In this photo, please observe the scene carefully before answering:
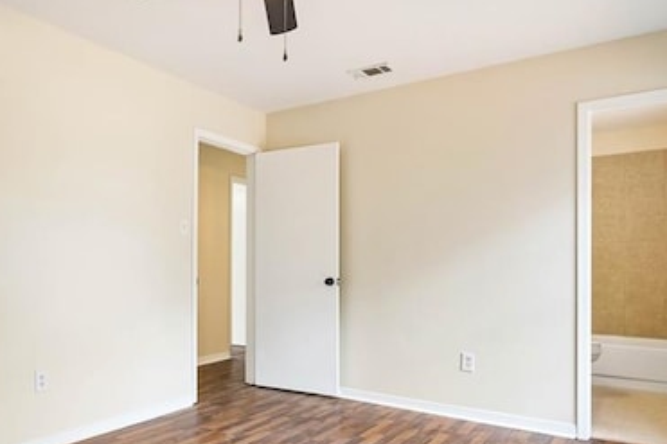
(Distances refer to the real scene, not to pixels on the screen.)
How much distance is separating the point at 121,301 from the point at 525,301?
9.25ft

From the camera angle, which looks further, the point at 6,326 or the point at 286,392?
the point at 286,392

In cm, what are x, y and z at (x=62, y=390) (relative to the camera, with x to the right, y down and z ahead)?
(-168, 105, 299)

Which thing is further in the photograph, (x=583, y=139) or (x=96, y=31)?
(x=583, y=139)

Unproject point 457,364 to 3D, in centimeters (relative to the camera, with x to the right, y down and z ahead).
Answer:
(90, 107, 413)

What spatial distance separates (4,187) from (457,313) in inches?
127

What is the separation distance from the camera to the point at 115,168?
138 inches

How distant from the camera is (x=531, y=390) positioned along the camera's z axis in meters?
3.89

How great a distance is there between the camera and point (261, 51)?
3.64 metres

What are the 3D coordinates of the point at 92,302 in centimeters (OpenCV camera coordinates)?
(-159, 53, 325)

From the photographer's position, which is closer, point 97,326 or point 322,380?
point 97,326

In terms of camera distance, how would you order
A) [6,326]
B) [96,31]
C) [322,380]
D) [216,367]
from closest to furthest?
[6,326]
[96,31]
[322,380]
[216,367]

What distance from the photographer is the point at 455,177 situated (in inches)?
168

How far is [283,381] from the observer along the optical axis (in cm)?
465

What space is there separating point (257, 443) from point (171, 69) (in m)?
2.72

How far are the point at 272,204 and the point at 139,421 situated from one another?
2213 mm

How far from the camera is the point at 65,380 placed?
302 cm

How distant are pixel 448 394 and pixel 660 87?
2.42 m

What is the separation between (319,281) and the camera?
4.58 metres

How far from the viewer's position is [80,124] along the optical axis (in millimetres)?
3248

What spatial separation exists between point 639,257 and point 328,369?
3323 millimetres

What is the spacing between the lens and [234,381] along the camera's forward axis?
16.2 ft

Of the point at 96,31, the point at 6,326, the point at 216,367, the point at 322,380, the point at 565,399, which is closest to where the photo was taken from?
the point at 6,326
